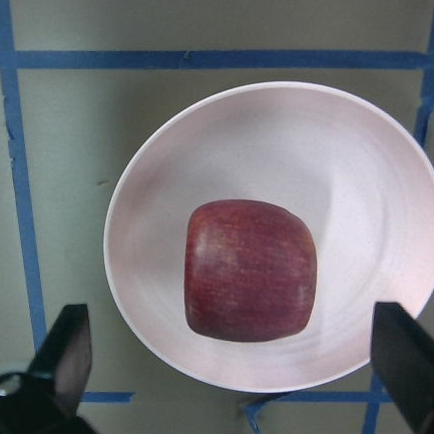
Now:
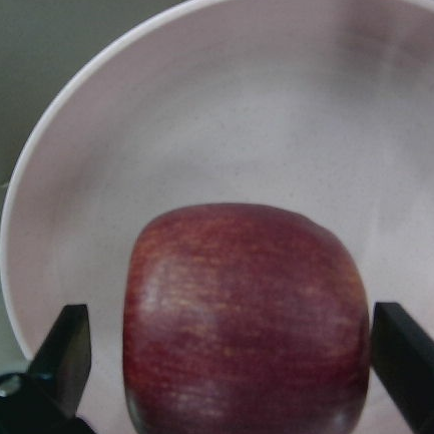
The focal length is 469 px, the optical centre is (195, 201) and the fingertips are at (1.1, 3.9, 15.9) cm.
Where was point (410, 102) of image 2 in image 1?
[349, 147]
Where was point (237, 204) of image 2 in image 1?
[247, 200]
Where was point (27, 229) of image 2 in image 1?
[118, 210]
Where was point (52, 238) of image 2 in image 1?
[131, 218]
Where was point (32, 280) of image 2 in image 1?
[116, 243]
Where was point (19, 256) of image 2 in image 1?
[111, 226]
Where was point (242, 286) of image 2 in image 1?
[250, 239]
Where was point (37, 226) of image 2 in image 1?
[125, 210]
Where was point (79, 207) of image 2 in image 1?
[147, 199]
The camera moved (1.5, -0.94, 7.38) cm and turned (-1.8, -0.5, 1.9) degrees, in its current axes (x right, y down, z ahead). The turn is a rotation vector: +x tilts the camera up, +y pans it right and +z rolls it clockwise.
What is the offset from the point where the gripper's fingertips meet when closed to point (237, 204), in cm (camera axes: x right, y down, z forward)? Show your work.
Match in image 1: (247, 200)
Lens distortion: small
With the camera's turn undone = (247, 200) rotated by (1.8, 0.5, -1.9) degrees = (251, 183)
Parallax in y = 183 − 204 = -21 px
Pixels from centre = 183 − 201 = -18 px
Depth = (focal length × move down − pixels from centre × move ahead) / parallax = (469 × (-0.94) − (-18) × 7.38) / (-21) = (-440.86 − (-132.84)) / (-21) = -308.02 / (-21) = 14.7 cm
Right of the camera = (x − centre x) × depth / focal length = (237 − 195) × 14.7 / 469 = 1.3 cm
Down from the camera = (y − centre y) × depth / focal length = (204 − 201) × 14.7 / 469 = 0.1 cm
From the fingertips = (right, down, depth) − fingertips = (1.3, 0.1, 14.7) − (1.1, 3.9, 15.9) = (0.2, -3.8, -1.2) cm
If I closed now, would that point be between the fingertips? no
